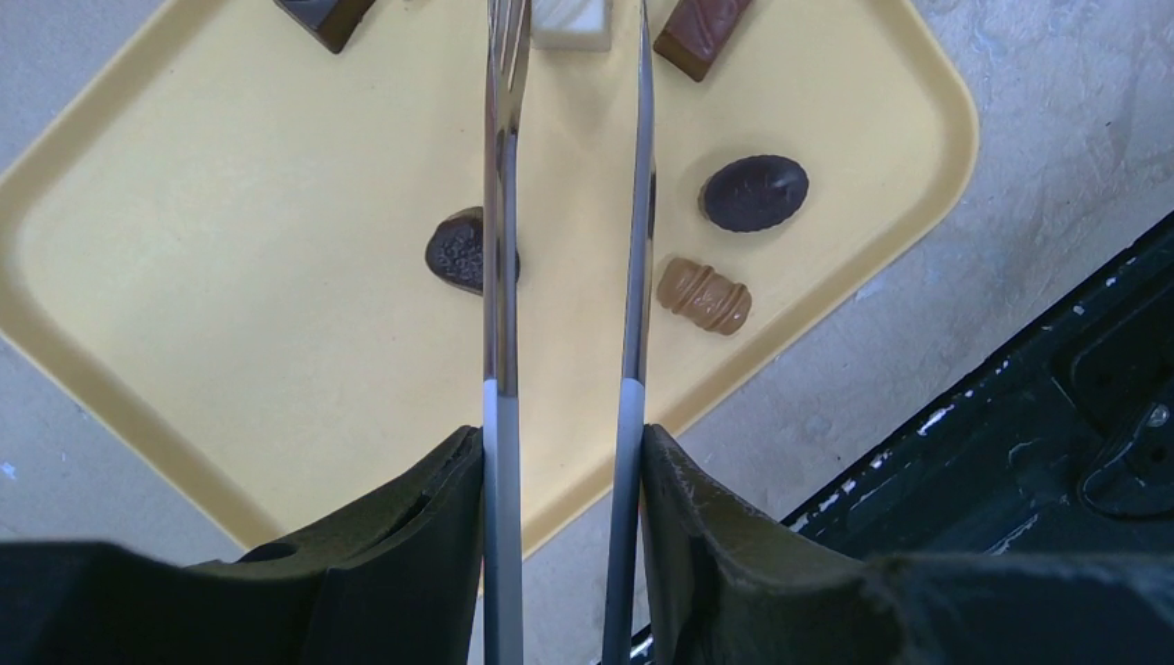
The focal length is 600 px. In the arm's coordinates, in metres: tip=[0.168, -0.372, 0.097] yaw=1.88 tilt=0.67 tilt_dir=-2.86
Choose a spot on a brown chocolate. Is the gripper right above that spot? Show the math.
Brown chocolate: pixel (698, 294)
Where the gripper would land: (571, 369)
Error right in the picture ≈ 0.045 m
Error up in the picture ≈ 0.031 m
Picture right, in the arm's axes = (cos(yaw), sin(yaw)) = (cos(1.88), sin(1.88)) = (-0.304, 0.953)
Picture up, in the arm's axes = (-sin(yaw), cos(yaw)) = (-0.953, -0.304)
Move = error right × picture right + error up × picture up = 0.045 × (-0.304, 0.953) + 0.031 × (-0.953, -0.304) = (-0.043, 0.033) m
Goal = tip + move = (0.168, -0.372) + (-0.043, 0.033) = (0.125, -0.339) m
Distance to move = √((-0.043)² + 0.033²) = 0.054 m
Lined up (within 0.02 m)? 0.054 ≥ 0.02, so no
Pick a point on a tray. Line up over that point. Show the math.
Tray: pixel (238, 186)
Where the gripper would land: (571, 369)
Error right in the picture ≈ -0.118 m
Error up in the picture ≈ 0.068 m
Picture right, in the arm's axes = (cos(yaw), sin(yaw)) = (cos(1.88), sin(1.88)) = (-0.304, 0.953)
Picture up, in the arm's axes = (-sin(yaw), cos(yaw)) = (-0.953, -0.304)
Move = error right × picture right + error up × picture up = -0.118 × (-0.304, 0.953) + 0.068 × (-0.953, -0.304) = (-0.029, -0.133) m
Goal = tip + move = (0.168, -0.372) + (-0.029, -0.133) = (0.139, -0.505) m
Distance to move = √((-0.029)² + (-0.133)²) = 0.136 m
Lined up before moving (within 0.02 m)? 0.136 ≥ 0.02, so no
